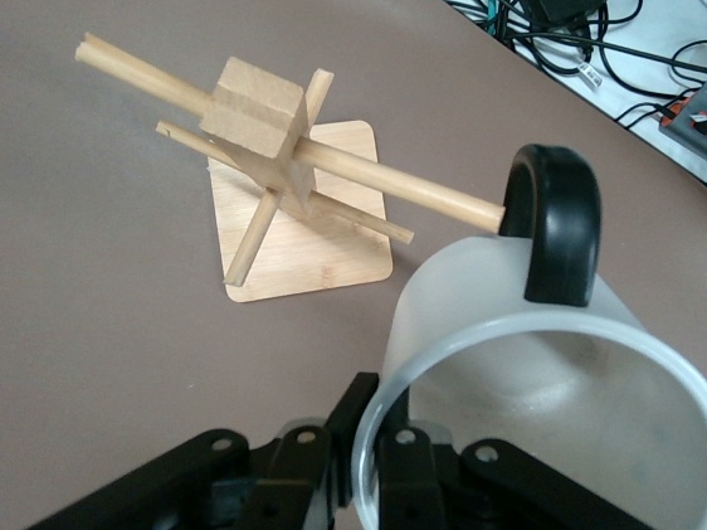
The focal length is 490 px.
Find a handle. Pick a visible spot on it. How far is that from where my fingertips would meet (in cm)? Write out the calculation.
Where the fingertips would meet: pixel (376, 417), depth ≈ 16.4 cm
Handle: pixel (551, 203), depth ≈ 11.7 cm
Ahead = object depth - fingertip depth = 11.7 - 16.4 = -4.7 cm
Right of the fingertips ≈ 4.5 cm
Down from the fingertips ≈ -6.9 cm
Total distance = sqrt(ahead^2 + right^2 + down^2) = sqrt((-4.7)^2 + 4.5^2 + (-6.9)^2) = 9.5 cm
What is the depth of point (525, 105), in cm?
53.0
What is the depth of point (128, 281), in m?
0.46
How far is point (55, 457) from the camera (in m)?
0.44
